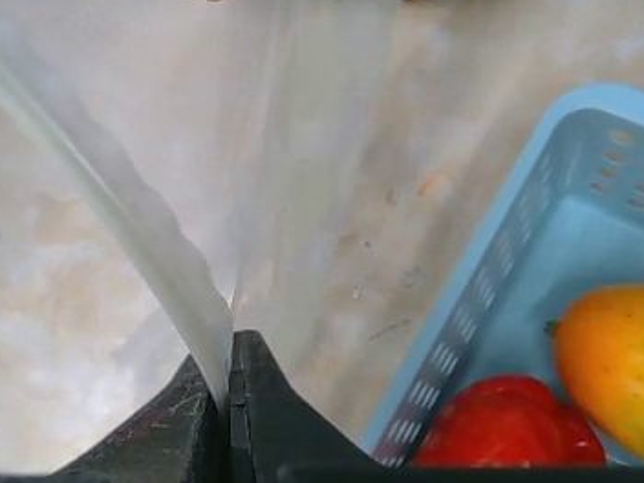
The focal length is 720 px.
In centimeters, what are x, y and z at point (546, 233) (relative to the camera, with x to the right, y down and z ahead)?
(9.3, -0.3, 31.1)

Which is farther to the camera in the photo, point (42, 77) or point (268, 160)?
point (42, 77)

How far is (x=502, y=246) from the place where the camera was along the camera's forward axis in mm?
258

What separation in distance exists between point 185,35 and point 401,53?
0.395 ft

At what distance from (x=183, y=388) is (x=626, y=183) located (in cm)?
21.8

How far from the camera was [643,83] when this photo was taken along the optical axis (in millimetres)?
321

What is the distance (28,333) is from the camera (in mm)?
360

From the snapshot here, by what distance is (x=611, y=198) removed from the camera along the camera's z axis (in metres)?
0.29

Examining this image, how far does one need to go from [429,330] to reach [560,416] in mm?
64

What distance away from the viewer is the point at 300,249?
0.34m

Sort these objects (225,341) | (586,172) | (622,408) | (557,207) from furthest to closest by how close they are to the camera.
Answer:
(557,207) > (586,172) > (622,408) > (225,341)

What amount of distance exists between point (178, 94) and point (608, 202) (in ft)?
0.71

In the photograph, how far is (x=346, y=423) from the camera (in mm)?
314

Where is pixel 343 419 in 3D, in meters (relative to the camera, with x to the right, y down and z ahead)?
(0.009, 0.078, 0.315)

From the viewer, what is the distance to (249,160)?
1.180 ft

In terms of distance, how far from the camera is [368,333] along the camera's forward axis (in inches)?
12.67

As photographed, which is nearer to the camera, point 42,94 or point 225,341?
point 225,341

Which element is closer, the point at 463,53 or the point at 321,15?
the point at 463,53

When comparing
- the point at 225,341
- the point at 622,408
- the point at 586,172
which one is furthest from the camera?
the point at 586,172

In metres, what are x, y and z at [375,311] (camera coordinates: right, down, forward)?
(0.023, 0.031, 0.323)

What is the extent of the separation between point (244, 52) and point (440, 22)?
101 mm

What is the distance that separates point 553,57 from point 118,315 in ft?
0.78

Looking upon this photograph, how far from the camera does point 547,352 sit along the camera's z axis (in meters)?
0.30
